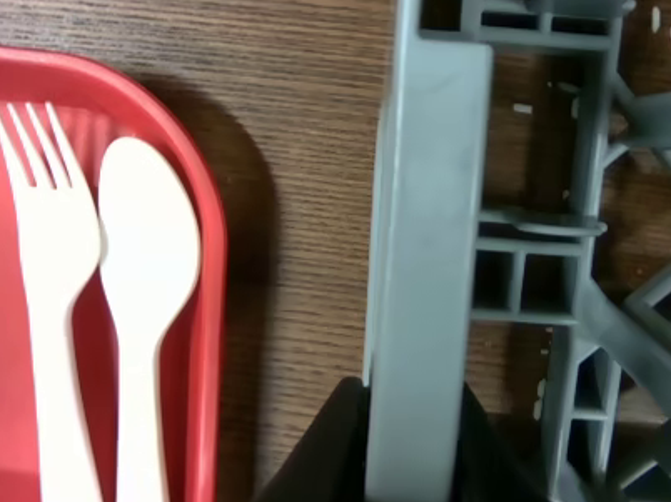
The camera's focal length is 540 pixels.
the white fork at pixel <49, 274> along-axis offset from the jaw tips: 5.6 cm
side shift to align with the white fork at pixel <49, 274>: 9.9 cm left
